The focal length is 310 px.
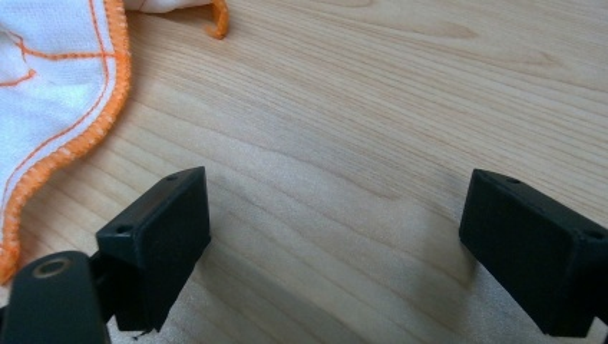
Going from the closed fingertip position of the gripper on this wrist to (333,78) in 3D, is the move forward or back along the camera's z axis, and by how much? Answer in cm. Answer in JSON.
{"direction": "forward", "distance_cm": 2.0}

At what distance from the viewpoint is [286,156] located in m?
0.115

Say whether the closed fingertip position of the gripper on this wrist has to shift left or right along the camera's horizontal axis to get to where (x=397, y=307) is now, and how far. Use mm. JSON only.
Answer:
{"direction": "right", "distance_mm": 19}

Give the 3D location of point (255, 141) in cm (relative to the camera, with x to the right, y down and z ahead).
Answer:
(-1.8, -1.2, 11.8)

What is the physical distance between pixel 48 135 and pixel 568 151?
198mm

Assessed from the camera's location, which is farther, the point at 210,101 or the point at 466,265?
the point at 210,101

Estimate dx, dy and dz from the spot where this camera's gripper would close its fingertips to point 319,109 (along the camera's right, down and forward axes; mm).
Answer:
(-3, -31, 13)

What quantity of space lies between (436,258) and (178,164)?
0.308 ft

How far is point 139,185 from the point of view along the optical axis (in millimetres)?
110

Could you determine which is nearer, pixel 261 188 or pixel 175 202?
pixel 175 202

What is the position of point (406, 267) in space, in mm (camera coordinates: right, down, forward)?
(32, 30, 97)

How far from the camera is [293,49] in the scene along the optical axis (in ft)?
0.462

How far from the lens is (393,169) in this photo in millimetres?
112

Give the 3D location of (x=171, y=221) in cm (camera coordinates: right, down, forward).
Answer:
(-3.0, 1.1, 7.0)

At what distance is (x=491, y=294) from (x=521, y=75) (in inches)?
3.78

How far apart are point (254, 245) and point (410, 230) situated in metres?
0.051

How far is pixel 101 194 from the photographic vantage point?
108 mm

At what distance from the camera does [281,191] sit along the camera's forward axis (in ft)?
0.357

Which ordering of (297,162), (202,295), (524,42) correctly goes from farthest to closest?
(524,42) > (297,162) > (202,295)

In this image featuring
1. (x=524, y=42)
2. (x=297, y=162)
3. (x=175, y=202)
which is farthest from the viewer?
(x=524, y=42)

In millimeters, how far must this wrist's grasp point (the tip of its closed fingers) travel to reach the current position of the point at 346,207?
10

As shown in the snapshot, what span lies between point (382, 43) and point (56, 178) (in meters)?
0.142

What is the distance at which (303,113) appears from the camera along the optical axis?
0.407 ft

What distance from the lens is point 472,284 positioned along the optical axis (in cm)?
9.4

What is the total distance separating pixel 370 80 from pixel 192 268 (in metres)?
0.099

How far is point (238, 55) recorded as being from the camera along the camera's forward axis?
139mm

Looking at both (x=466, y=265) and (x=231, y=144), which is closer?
(x=466, y=265)
